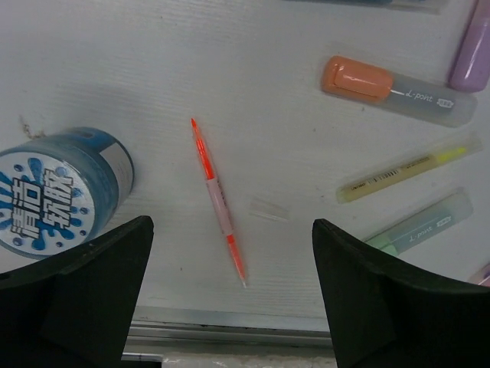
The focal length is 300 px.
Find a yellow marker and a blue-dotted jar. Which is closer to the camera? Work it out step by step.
Yellow marker: pixel (453, 151), depth ≈ 23.6 cm
Blue-dotted jar: pixel (65, 182), depth ≈ 14.9 cm
Depths: 14.9 < 23.6
Closer: blue-dotted jar
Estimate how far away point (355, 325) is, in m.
0.09
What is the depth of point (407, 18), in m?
0.20
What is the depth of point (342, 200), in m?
0.24
